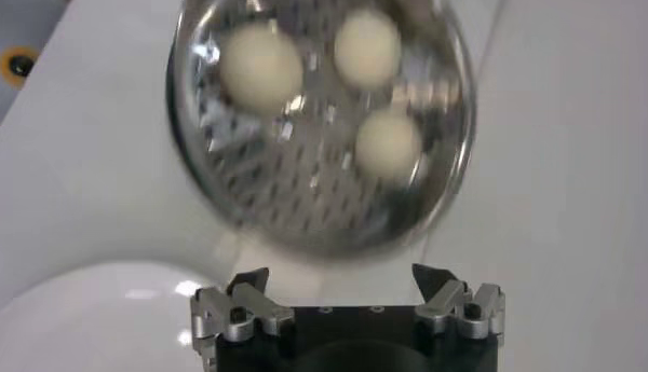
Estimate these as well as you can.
Distance from camera: which is greater, point <496, 23> or point <35, 166>? Answer: Point <496, 23>.
How far does point <175, 223> lie from the point of view of this shot? A rough figure will do. Spell it out. Answer: Seventeen inches.
Point <256, 8> and point <556, 186>: which of them is farther from the lens? Answer: Point <556, 186>.
Can you tell how far point <240, 84> is from the camera? A rough figure will do. Spell it out. Answer: Thirteen inches.
What's the camera's distance to point <486, 157>? A rough figure will do. Spell it out. Answer: Twenty-four inches.
